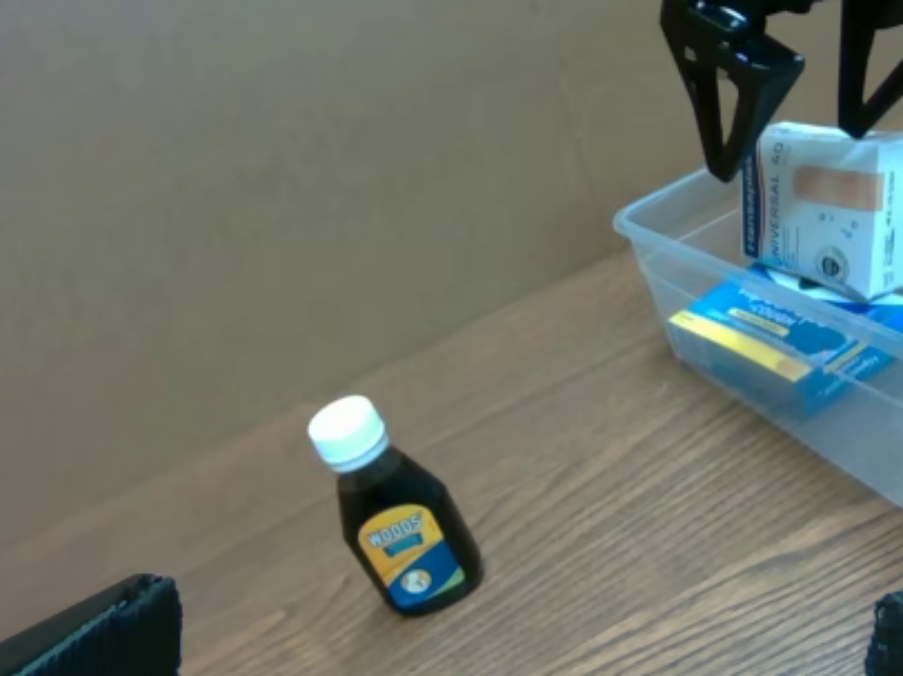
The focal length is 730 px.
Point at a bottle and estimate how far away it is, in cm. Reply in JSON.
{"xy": [403, 528], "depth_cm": 32.3}
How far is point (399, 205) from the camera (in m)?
0.574
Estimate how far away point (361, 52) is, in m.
0.523
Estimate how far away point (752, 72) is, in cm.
26.9
